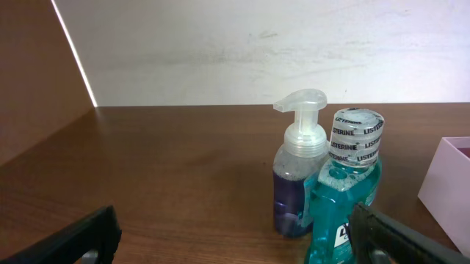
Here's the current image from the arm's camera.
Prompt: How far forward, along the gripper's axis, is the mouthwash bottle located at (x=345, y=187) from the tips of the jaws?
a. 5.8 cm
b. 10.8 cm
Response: a

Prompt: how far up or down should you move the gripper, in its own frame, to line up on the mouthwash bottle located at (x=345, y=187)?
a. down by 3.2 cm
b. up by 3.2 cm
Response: a

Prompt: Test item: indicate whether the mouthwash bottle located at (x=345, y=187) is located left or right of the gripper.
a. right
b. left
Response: a

